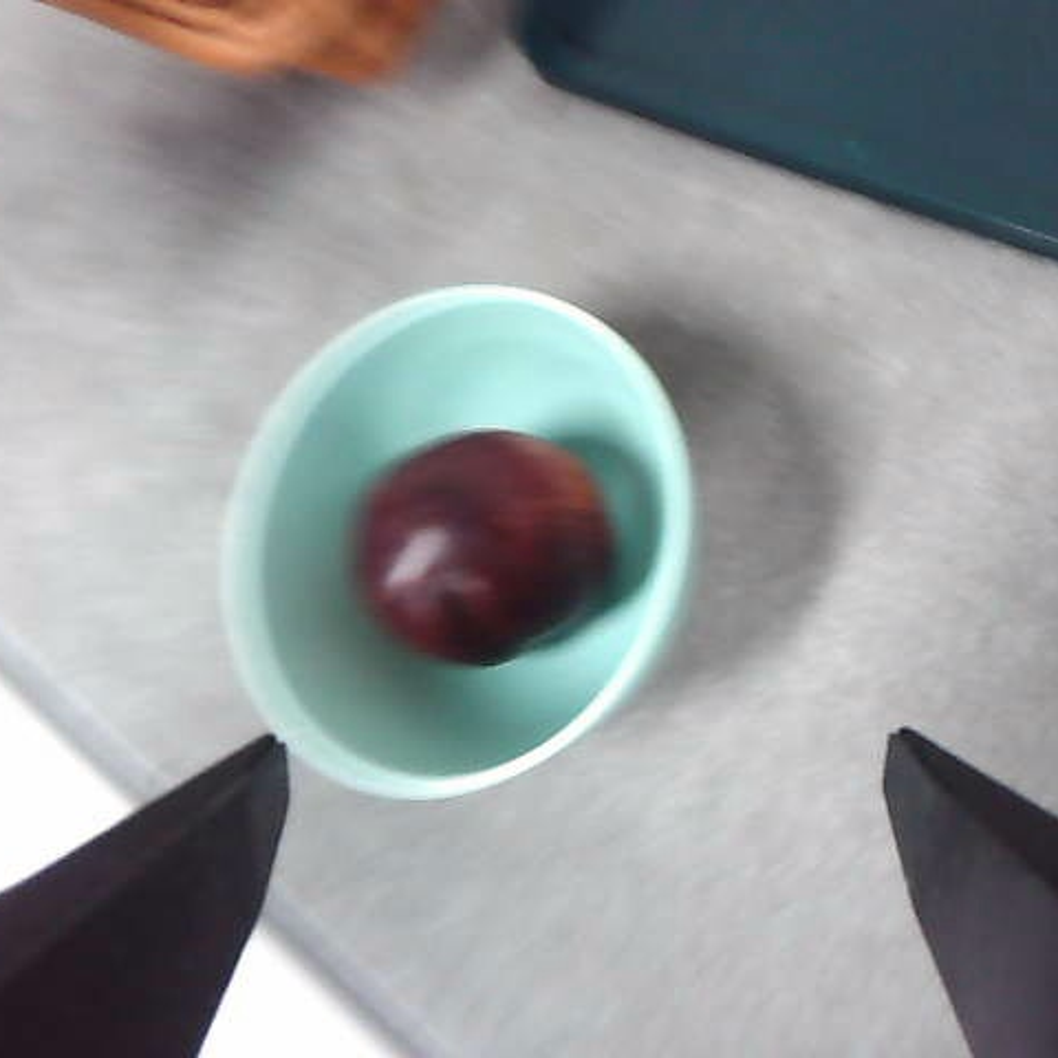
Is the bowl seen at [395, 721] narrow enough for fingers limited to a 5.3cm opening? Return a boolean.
False
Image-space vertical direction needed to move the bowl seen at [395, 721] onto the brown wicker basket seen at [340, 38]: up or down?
Up.
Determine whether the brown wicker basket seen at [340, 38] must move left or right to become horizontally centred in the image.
Right.
